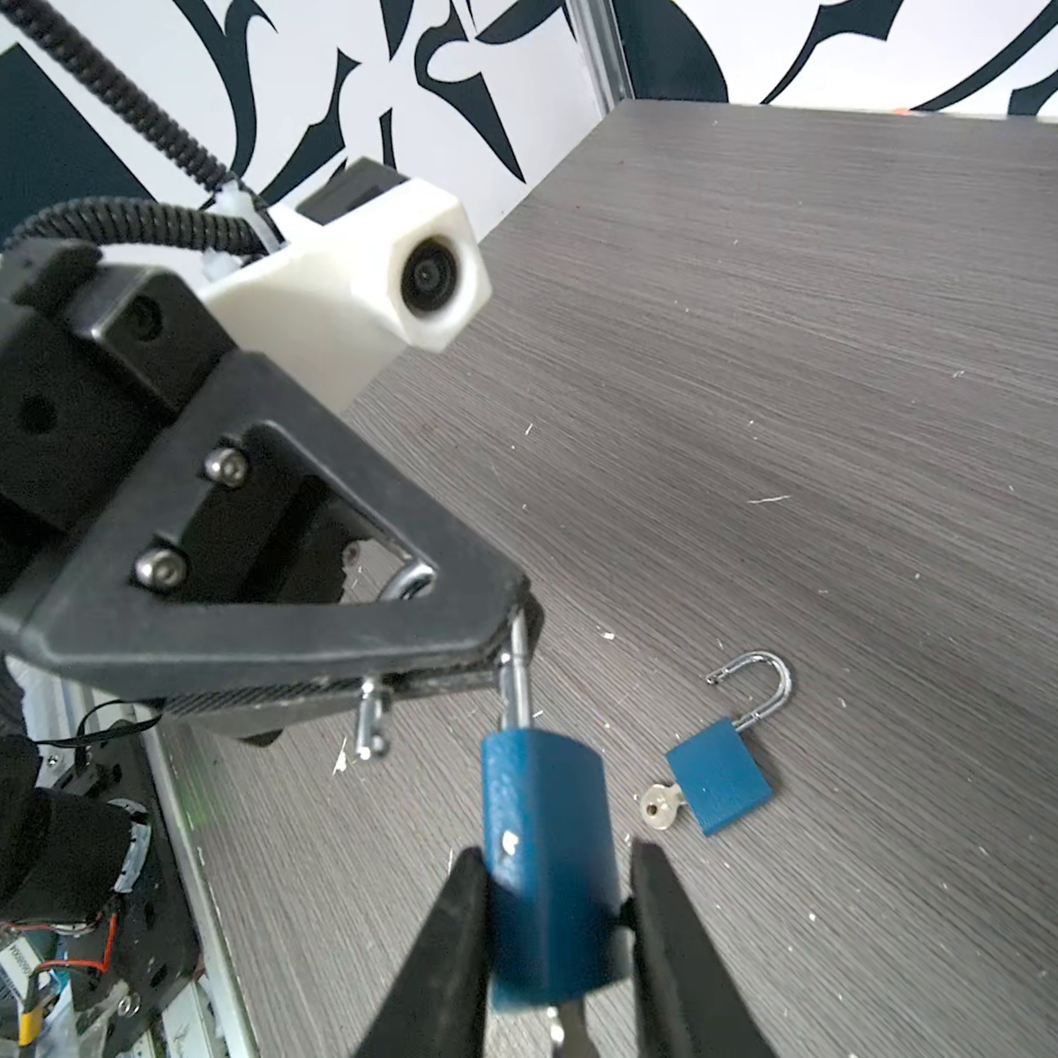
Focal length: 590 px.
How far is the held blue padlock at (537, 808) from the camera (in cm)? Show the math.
Real span ≈ 1.8 cm
Opposite edges: (483, 812), (608, 804)
Span in pixels = sqrt((608 - 483)^2 + (812 - 804)^2) = 125 px
Distance from the camera = focal length * real span / span in pixels = 590 * 1.8 / 125 = 8.5 cm
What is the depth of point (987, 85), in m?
0.45
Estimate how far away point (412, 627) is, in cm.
10.1
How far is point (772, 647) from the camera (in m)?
0.30
